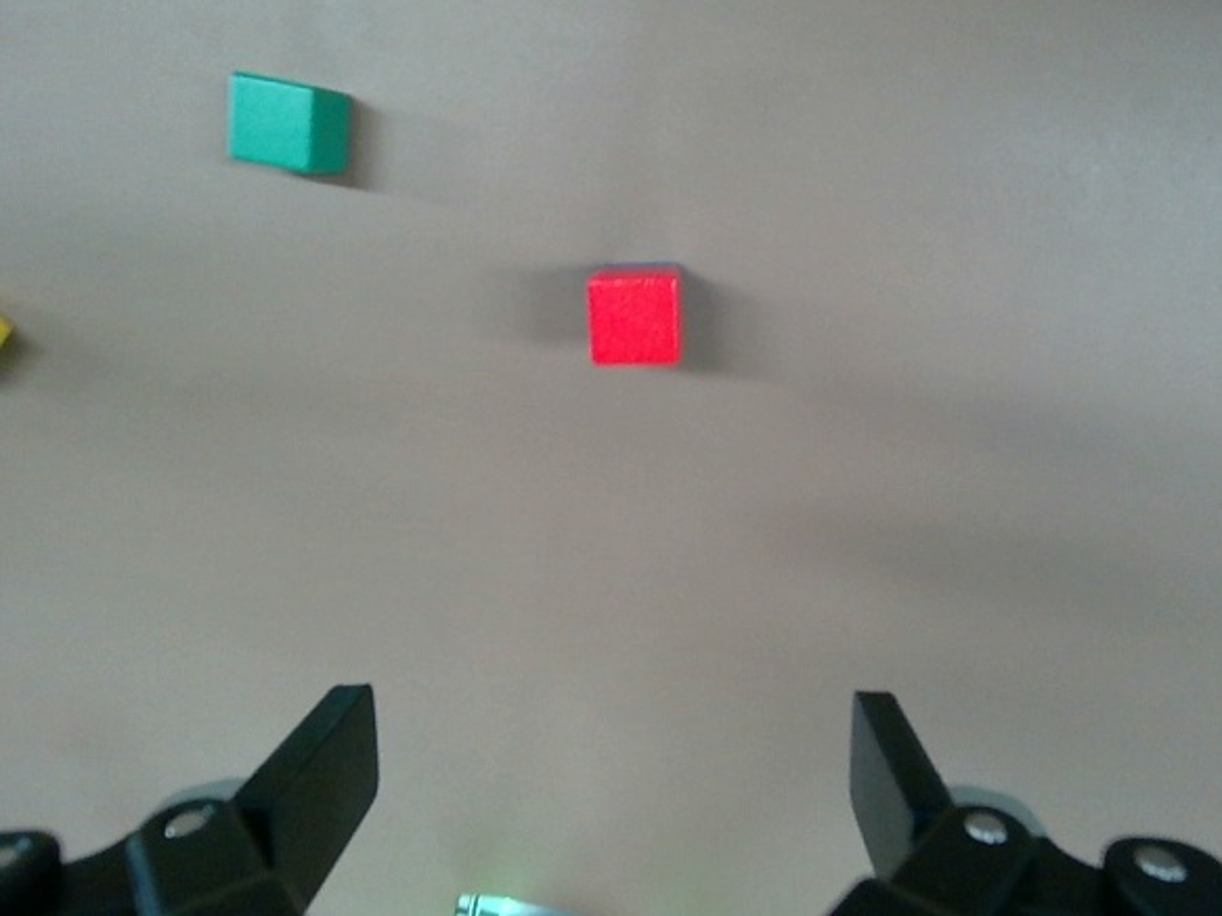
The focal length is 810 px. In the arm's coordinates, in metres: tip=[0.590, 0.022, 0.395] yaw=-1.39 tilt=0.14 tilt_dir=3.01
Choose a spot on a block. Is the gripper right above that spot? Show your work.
Block: pixel (286, 124)
Going straight down, the gripper lands at: (679, 358)
Error right in the image: about -0.227 m
Error up in the image: about 0.149 m
Image right, in the arm's axes = (cos(yaw), sin(yaw)) = (cos(-1.39), sin(-1.39)) = (0.180, -0.984)
Image up, in the arm's axes = (-sin(yaw), cos(yaw)) = (0.984, 0.180)
Move = error right * image right + error up * image up = -0.227 * (0.180, -0.984) + 0.149 * (0.984, 0.180) = (0.106, 0.250) m
Target = tip + move = (0.590, 0.022) + (0.106, 0.250) = (0.696, 0.272) m
Length of the move = sqrt(0.106^2 + 0.250^2) = 0.272 m
Lined up (within 0.02 m)? 0.272 >= 0.02, so no
